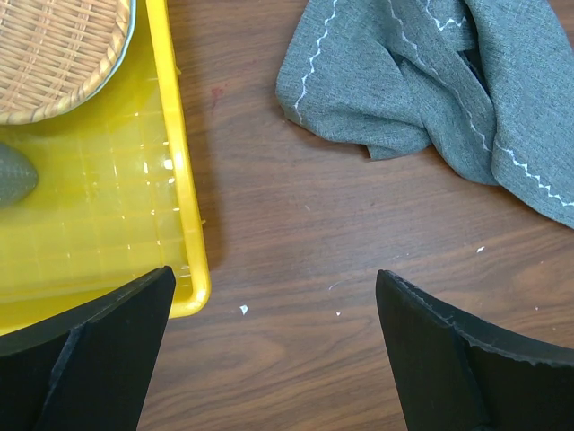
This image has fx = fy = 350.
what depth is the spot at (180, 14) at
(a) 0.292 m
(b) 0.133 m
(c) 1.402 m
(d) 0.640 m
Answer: a
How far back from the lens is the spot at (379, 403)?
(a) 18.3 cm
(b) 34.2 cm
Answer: b
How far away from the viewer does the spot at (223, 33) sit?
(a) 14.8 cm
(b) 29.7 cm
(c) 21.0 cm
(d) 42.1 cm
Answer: b
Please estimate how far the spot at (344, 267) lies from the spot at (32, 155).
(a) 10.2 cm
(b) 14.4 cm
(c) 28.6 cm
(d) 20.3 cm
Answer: c
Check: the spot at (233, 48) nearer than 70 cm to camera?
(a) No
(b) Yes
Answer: b
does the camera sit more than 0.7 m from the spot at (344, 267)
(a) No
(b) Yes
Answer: a
